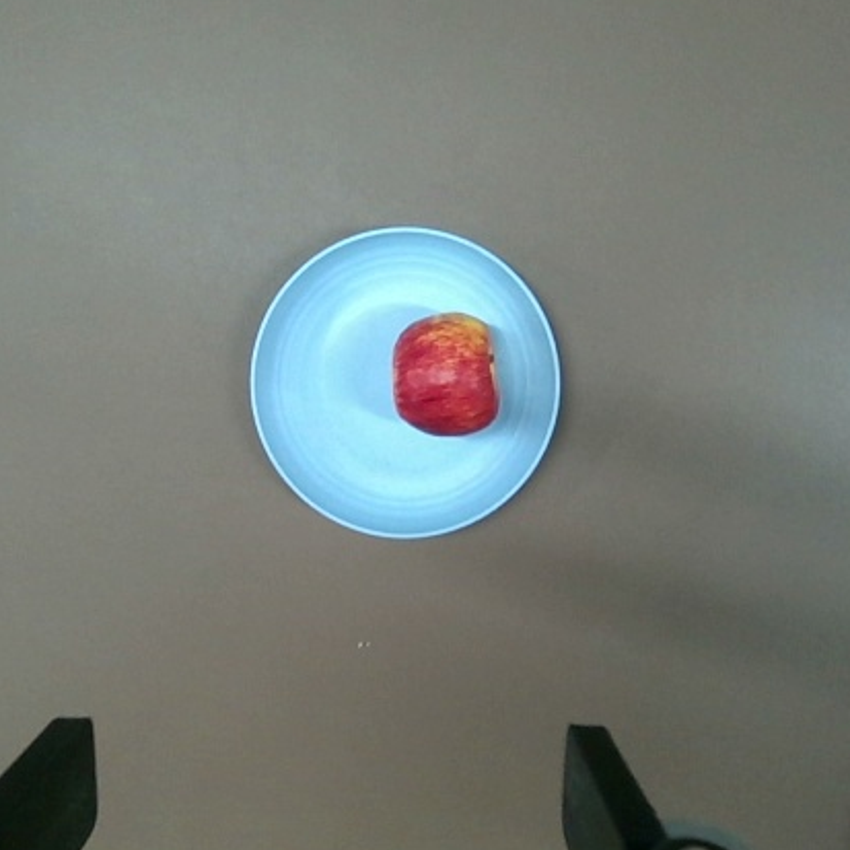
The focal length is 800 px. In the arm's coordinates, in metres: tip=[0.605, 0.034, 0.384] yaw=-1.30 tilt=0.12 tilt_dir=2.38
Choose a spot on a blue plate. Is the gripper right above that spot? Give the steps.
Blue plate: pixel (332, 390)
Spot straight below the gripper: (422, 479)
Error right in the image ≈ -0.059 m
Error up in the image ≈ 0.060 m
Image right, in the arm's axes = (cos(yaw), sin(yaw)) = (cos(-1.30), sin(-1.30)) = (0.267, -0.964)
Image up, in the arm's axes = (-sin(yaw), cos(yaw)) = (0.964, 0.267)
Move = error right × image right + error up × image up = -0.059 × (0.267, -0.964) + 0.060 × (0.964, 0.267) = (0.042, 0.073) m
New position = tip + move = (0.605, 0.034) + (0.042, 0.073) = (0.647, 0.107) m
Length of the move = √(0.042² + 0.073²) = 0.084 m
Lined up (within 0.02 m)? 0.084 ≥ 0.02, so no
